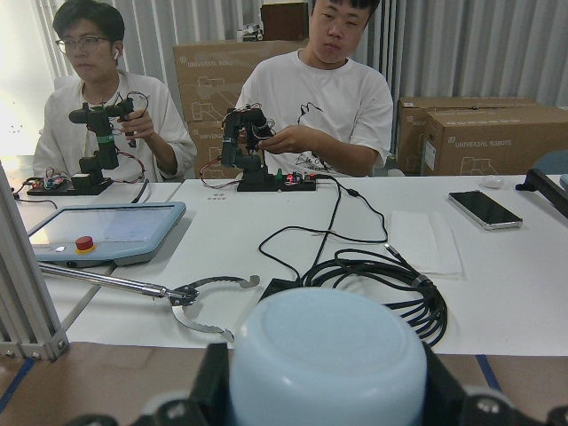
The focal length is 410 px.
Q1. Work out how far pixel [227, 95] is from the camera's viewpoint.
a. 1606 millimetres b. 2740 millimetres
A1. b.

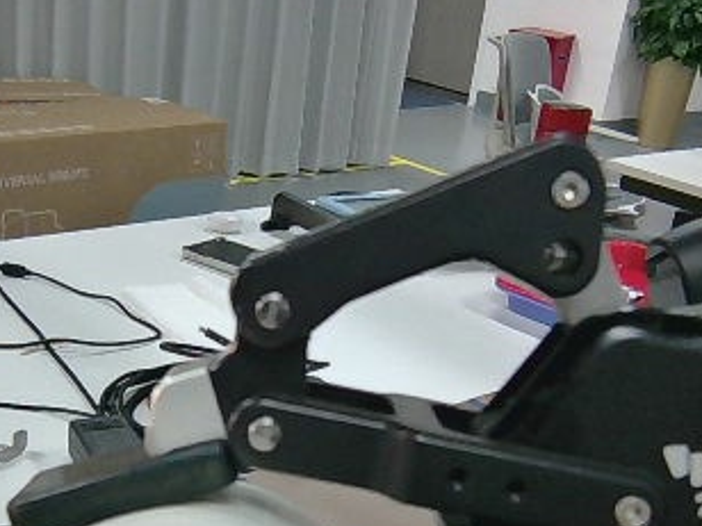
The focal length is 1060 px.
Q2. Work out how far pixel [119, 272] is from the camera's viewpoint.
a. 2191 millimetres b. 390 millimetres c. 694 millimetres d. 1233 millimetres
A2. d.

